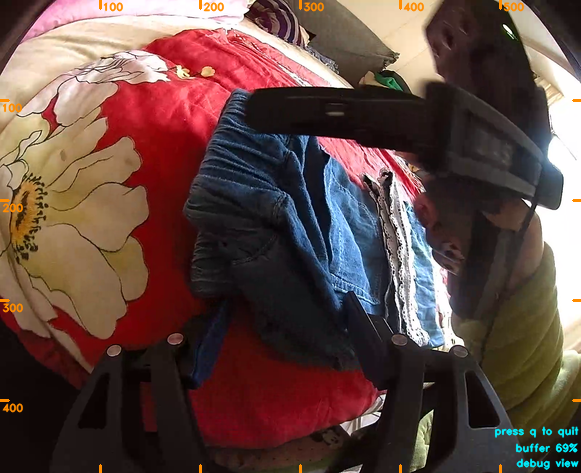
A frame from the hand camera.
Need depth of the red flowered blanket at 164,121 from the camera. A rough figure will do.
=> around 4 in
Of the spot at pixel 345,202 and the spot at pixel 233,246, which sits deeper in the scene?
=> the spot at pixel 345,202
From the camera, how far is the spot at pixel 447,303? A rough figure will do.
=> around 14 in
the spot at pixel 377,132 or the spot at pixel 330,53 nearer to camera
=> the spot at pixel 377,132
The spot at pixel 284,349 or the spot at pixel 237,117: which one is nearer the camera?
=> the spot at pixel 237,117
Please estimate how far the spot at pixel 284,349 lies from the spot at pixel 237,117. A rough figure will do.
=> around 5 in
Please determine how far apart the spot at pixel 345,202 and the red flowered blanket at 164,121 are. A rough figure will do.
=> around 6 in
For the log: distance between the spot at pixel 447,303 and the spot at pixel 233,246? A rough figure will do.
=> around 18 in
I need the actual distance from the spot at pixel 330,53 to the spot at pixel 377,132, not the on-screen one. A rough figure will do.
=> around 82 in
